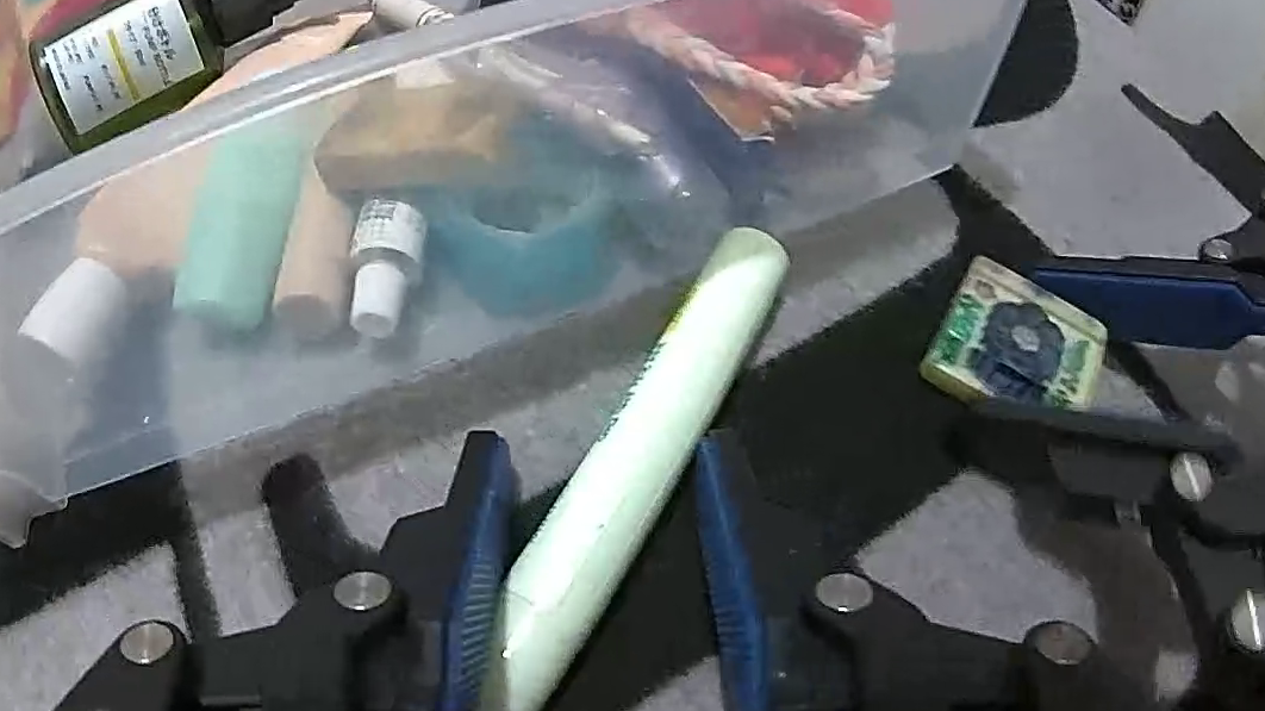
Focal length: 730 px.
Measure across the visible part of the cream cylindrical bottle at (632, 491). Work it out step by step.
Physical span ≈ 1.5 cm
Edge pixels: (583, 462), (663, 509)
Span in pixels = sqrt((663 - 583)^2 + (509 - 462)^2) = 93 px
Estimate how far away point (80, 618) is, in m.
0.103
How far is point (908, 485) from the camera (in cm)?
12.5
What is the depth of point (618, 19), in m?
0.096
